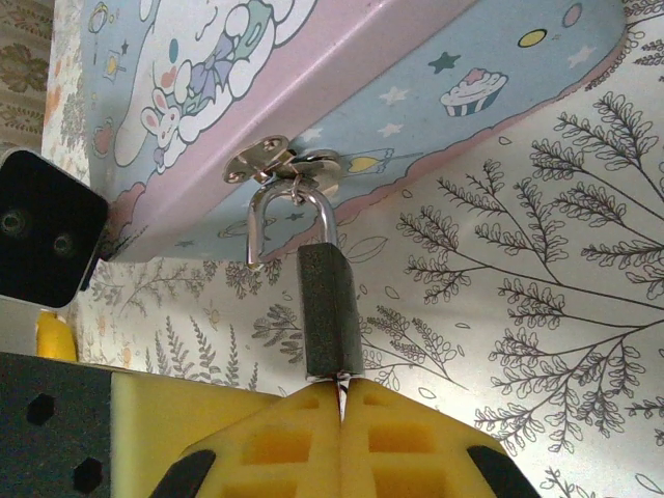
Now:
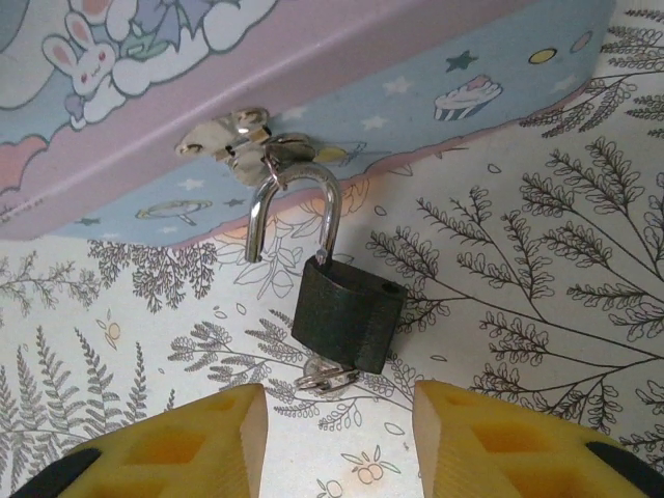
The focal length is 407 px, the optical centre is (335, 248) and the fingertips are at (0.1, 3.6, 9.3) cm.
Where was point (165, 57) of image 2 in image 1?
[207, 109]
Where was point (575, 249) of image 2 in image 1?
[587, 209]
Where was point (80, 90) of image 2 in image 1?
[161, 144]
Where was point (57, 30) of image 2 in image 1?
[148, 104]
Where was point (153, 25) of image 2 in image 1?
[200, 87]
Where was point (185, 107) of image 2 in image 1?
[219, 146]
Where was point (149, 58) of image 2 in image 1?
[199, 112]
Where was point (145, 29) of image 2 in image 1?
[196, 91]
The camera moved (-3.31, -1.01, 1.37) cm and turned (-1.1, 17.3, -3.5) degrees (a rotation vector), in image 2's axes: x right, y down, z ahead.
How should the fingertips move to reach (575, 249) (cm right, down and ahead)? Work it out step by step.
Match in image 1: (587, 209)
Lens distortion: small
Corrected for the turn = (587, 209) rotated by (1.1, -17.3, 3.5) degrees = (442, 216)
Parallax in x = 442 − 575 = -133 px
Pixels from centre = 442 − 335 = 107 px
Depth = (focal length × move right − pixels from centre × move ahead) ÷ parallax = (407 × (-3.31) − 107 × 1.37) ÷ (-133) = (-1347.17 − 146.59) ÷ (-133) = -1493.76 ÷ (-133) = 11.2 cm
Right of the camera = (x − centre x) × depth ÷ focal length = (575 − 335) × 11.2 ÷ 407 = 6.6 cm
Down from the camera = (y − centre y) × depth ÷ focal length = (249 − 248) × 11.2 ÷ 407 = 0.0 cm
Offset = (right, down, depth) − fingertips = (6.6, 0.0, 11.2) − (0.1, 3.6, 9.3) = (6.5, -3.6, 1.9) cm
Between the fingers? no
